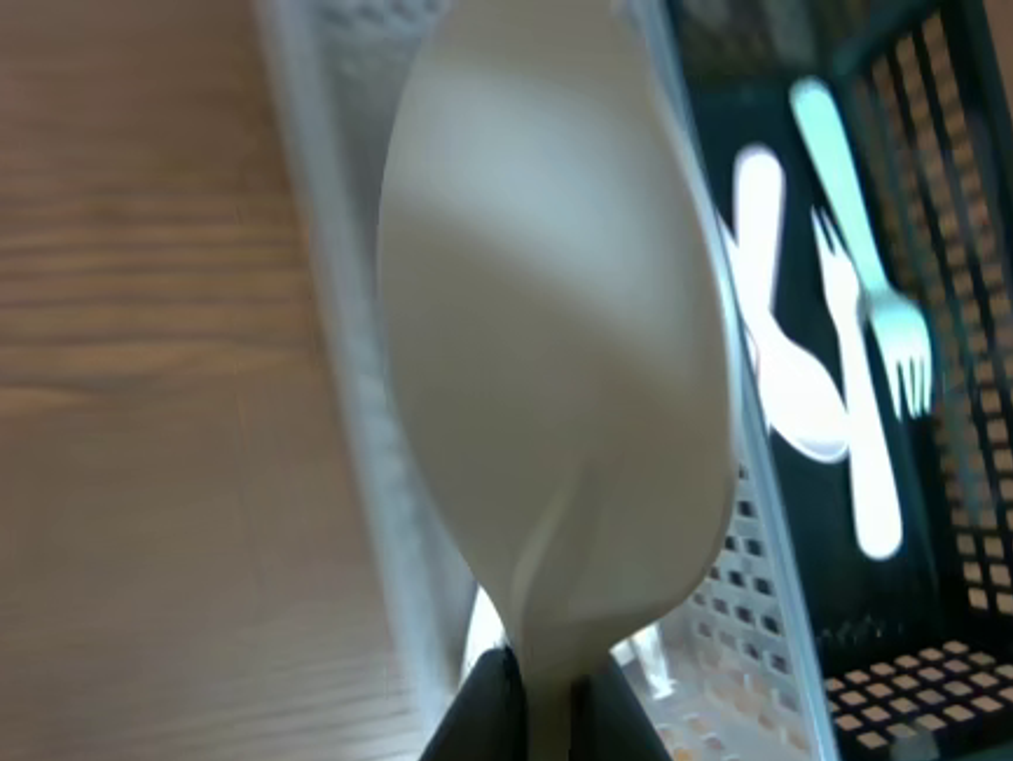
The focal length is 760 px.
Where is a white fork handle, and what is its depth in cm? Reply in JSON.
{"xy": [817, 115], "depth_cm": 33.4}
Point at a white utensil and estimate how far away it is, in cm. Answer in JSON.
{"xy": [873, 488], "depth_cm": 33.5}
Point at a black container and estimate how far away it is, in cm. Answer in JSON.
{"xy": [972, 631], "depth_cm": 32.3}
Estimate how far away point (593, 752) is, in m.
0.066
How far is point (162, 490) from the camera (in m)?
0.298
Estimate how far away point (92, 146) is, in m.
0.301
